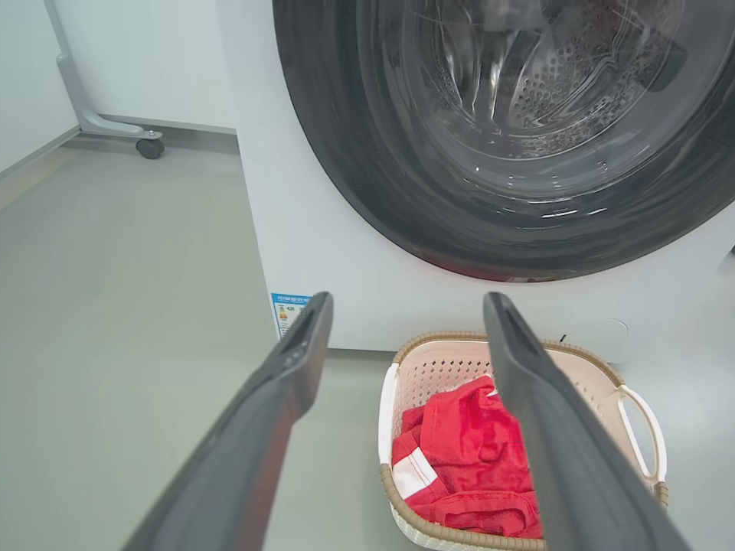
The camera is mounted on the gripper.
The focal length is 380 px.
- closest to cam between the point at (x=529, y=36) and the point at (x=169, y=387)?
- The point at (x=529, y=36).
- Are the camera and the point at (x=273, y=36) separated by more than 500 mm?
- No.
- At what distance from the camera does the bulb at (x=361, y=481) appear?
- I can't find the bulb in this picture.
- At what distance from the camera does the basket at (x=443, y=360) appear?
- 510 mm.
